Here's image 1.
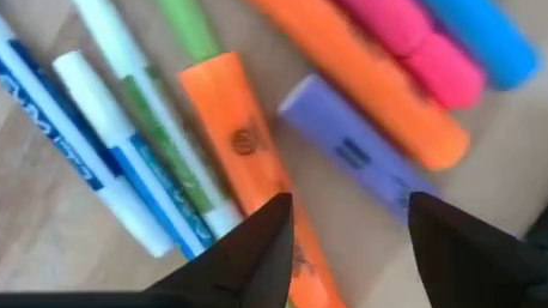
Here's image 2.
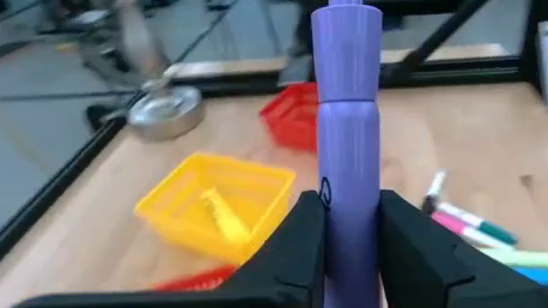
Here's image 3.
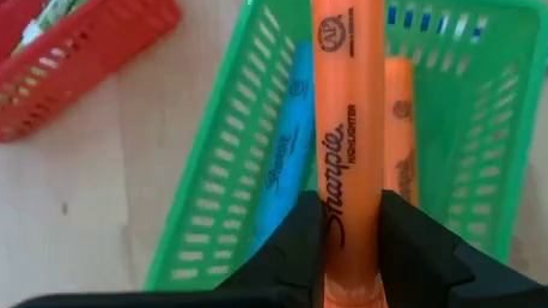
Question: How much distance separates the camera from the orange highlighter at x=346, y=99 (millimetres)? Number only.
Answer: 83

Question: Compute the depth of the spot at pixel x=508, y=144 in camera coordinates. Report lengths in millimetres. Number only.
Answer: 127

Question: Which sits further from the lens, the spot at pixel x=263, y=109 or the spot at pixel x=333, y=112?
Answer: spot at pixel x=263, y=109

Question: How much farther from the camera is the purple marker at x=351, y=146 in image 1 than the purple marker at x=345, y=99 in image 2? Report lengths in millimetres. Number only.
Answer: 39

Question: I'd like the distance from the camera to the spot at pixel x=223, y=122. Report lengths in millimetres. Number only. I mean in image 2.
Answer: 707

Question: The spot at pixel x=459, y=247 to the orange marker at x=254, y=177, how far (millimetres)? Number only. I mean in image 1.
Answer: 74

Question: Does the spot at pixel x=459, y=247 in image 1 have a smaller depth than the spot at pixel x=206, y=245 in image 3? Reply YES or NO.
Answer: YES

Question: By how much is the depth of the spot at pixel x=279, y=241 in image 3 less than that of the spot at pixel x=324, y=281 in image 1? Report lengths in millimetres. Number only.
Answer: 73

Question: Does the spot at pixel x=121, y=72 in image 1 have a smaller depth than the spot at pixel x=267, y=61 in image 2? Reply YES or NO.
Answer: YES

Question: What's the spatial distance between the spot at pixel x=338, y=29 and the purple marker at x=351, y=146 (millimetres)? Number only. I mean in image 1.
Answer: 40

